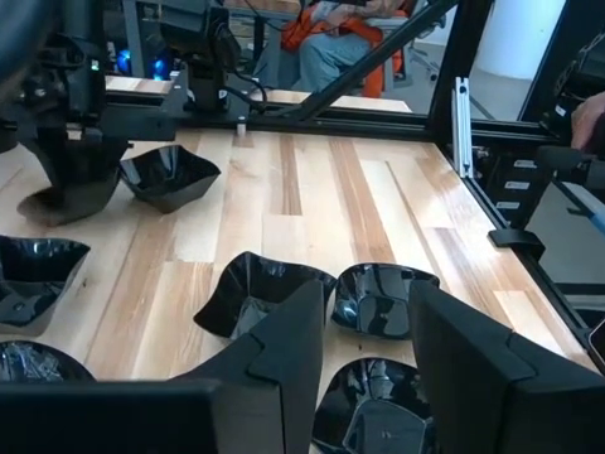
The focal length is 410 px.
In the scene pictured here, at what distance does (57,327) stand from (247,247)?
0.543 ft

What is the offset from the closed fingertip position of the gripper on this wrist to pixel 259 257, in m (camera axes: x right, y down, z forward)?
(-0.053, 0.005, 0.230)

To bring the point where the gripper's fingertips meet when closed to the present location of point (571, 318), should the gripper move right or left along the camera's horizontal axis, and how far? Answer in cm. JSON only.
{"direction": "right", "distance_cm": 22.8}

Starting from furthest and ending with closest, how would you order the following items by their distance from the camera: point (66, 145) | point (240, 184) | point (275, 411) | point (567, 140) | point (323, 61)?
1. point (323, 61)
2. point (567, 140)
3. point (240, 184)
4. point (66, 145)
5. point (275, 411)

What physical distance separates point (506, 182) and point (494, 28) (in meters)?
3.361

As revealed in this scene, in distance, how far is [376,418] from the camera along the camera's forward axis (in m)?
0.252

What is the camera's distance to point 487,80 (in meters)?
3.446

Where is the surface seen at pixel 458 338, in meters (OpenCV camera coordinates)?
(0.028, 0.020, 0.072)

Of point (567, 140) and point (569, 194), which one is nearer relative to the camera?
point (567, 140)

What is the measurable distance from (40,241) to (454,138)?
1.683 feet

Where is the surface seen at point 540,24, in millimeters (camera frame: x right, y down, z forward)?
(1810, -1544, 2976)

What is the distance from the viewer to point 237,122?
600 mm

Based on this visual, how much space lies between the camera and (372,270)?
339 mm

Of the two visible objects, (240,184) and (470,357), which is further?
(240,184)

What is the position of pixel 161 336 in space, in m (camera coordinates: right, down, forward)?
(-0.106, 0.082, 0.314)

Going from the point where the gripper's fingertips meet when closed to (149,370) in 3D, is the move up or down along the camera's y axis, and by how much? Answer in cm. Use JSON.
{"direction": "down", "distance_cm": 8.0}

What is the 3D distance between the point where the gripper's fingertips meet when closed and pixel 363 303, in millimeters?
225

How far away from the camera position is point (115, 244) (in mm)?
393

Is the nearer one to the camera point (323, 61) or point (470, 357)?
point (470, 357)

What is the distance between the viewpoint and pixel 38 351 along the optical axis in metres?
0.255

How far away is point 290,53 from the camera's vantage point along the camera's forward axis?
189.4cm

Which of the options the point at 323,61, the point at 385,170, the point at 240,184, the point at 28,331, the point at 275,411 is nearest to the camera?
the point at 275,411

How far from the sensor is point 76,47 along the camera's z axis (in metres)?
0.361

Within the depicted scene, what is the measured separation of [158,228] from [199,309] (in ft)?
0.387

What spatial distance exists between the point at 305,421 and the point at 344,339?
0.807 ft

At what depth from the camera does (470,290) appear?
376 millimetres
